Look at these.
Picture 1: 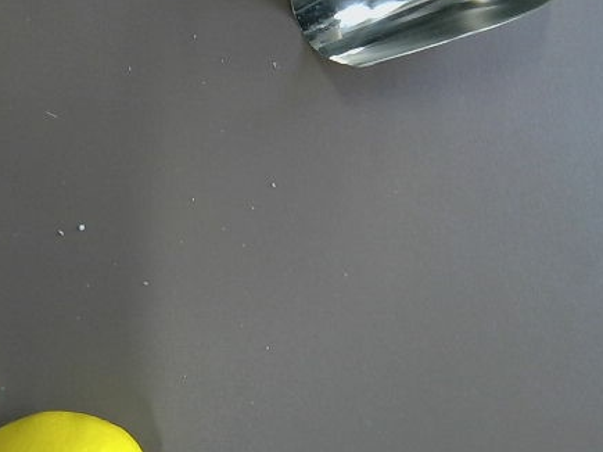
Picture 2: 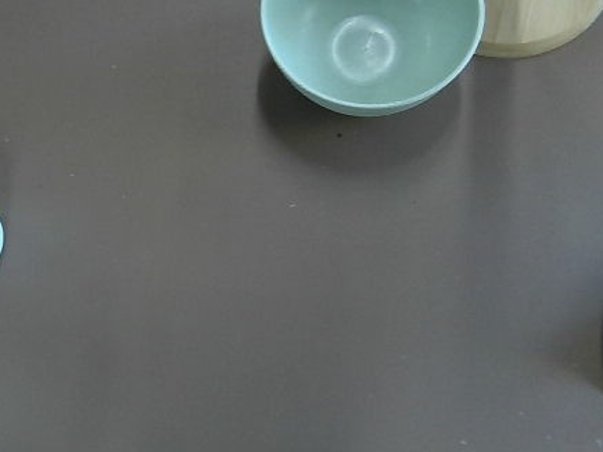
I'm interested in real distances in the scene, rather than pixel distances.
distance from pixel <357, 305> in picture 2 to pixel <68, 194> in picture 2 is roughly 209 millimetres
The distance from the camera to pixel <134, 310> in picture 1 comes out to 338 millimetres.
